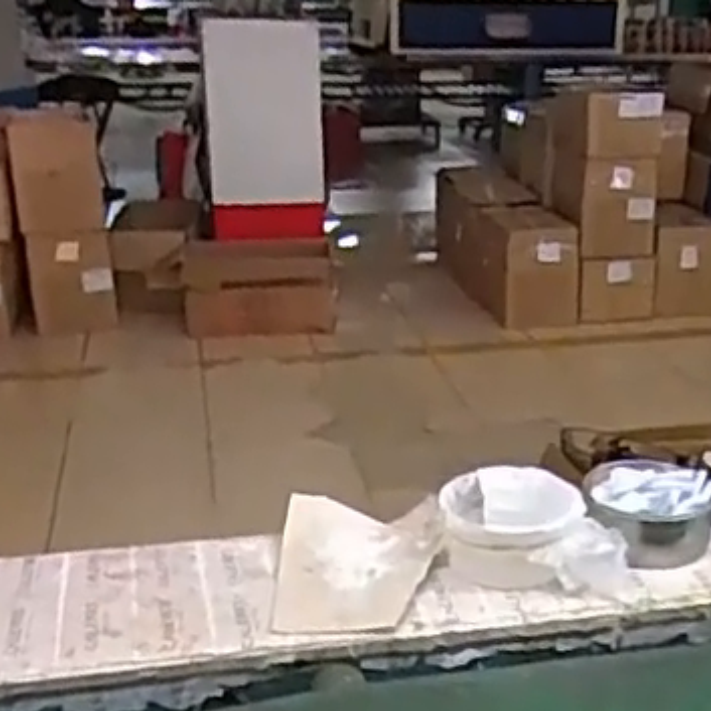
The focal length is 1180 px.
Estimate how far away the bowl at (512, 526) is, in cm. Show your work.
Edges: (438, 509), (587, 509)
True span ≈ 13.0 cm
Span in pixels = 587 - 438 = 149 px
Depth = focal length × true span / span in pixels = 1180 × 13.0 / 149 = 103.0 cm
